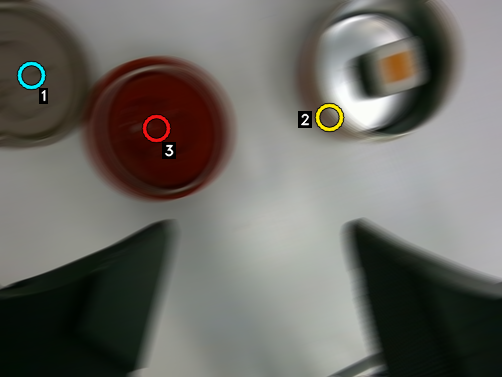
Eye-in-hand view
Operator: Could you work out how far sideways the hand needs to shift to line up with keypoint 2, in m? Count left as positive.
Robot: -0.059
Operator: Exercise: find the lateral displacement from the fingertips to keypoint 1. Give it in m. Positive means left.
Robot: 0.186
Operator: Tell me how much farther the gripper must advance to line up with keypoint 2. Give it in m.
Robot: 0.124
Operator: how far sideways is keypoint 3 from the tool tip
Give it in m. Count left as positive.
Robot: 0.088
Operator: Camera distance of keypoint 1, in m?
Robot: 0.249
